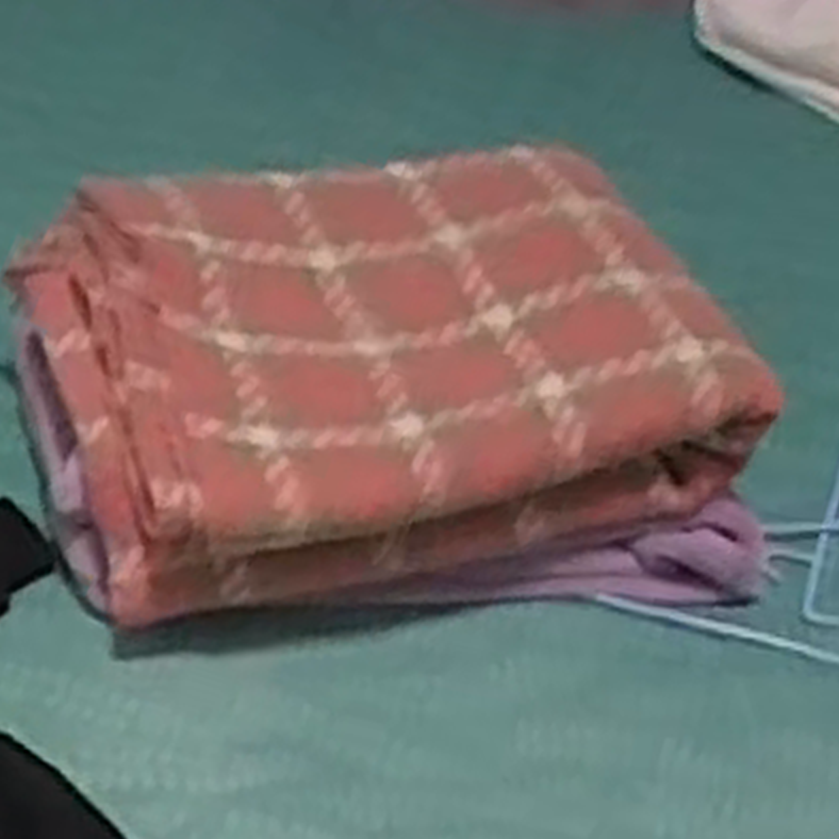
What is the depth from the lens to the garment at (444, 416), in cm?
85.3
